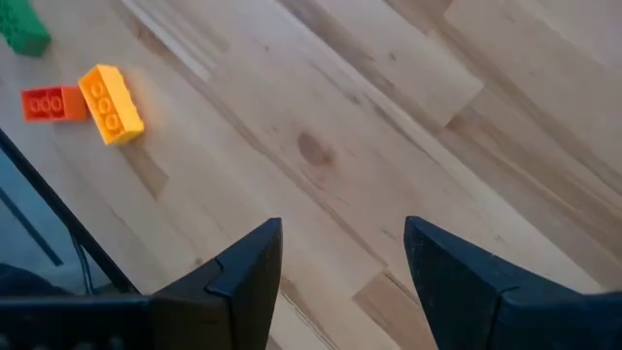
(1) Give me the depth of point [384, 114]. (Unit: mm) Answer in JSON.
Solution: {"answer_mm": 222}
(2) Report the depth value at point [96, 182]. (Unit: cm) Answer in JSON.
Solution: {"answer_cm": 33.5}
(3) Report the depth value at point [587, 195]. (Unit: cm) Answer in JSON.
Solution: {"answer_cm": 18.8}
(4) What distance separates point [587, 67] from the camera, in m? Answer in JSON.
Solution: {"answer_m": 0.179}
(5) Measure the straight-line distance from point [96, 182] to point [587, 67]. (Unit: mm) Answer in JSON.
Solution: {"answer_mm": 426}
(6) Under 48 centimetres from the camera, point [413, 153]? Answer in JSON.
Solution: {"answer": true}
